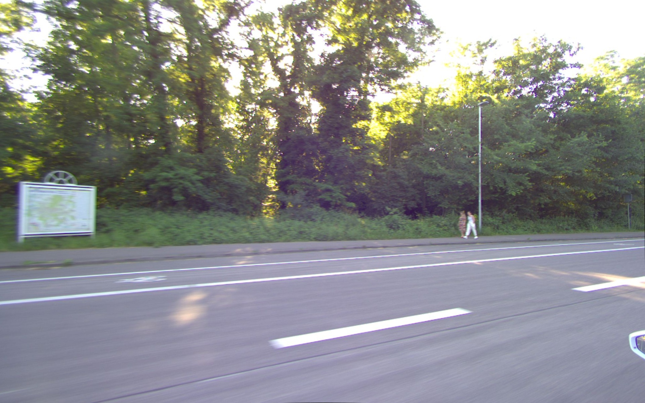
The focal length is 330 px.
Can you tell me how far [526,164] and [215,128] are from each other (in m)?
20.8

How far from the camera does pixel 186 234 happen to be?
48.4 ft

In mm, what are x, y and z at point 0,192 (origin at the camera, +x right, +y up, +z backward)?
(-15939, 548, -16268)

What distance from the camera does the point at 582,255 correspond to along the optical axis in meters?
10.8

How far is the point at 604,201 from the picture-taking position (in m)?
29.3

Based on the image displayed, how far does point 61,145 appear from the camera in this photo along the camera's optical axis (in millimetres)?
17987

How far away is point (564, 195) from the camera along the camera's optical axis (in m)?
25.3

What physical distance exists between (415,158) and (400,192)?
2650 millimetres

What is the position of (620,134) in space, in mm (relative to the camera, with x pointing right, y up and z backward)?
(24560, 5580, -27488)

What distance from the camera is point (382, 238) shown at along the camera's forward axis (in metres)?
17.6

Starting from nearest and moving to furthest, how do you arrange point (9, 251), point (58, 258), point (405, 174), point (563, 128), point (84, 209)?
point (58, 258), point (9, 251), point (84, 209), point (405, 174), point (563, 128)

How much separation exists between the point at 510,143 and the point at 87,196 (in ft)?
75.9

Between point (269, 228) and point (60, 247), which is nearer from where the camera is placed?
point (60, 247)

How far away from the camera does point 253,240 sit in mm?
15896

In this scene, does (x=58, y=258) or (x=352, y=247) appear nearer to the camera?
(x=58, y=258)

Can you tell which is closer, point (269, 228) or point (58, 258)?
point (58, 258)

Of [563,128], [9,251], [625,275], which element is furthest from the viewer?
[563,128]

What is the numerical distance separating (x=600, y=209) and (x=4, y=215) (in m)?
41.3

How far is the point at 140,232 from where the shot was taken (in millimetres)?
14527

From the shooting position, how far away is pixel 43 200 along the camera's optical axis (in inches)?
525

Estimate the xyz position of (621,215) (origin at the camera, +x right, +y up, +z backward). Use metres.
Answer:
(27.38, -1.02, -30.51)

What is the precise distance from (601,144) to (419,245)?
22.7 metres

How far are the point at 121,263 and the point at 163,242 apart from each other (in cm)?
429
